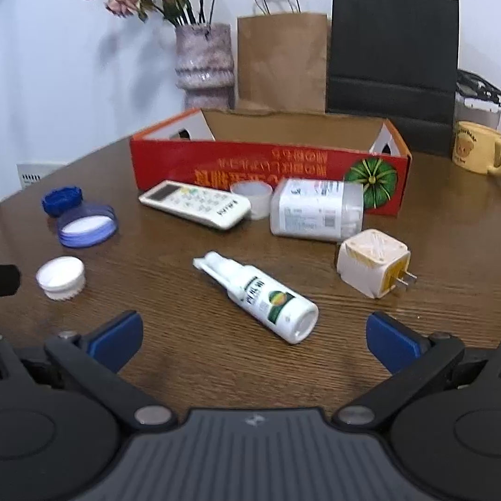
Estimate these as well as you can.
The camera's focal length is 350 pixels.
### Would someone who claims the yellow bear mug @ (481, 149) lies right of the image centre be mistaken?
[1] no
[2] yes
1

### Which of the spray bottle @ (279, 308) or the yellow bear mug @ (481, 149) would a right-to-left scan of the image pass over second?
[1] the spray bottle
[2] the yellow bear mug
1

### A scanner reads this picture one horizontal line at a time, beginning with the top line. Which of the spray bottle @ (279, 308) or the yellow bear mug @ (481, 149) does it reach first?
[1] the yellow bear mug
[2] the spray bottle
1

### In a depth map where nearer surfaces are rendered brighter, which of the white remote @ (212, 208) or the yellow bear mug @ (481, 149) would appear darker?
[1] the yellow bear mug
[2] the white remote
1

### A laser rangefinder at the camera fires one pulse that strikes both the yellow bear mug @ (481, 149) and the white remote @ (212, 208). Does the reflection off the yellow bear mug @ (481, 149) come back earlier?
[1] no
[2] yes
1

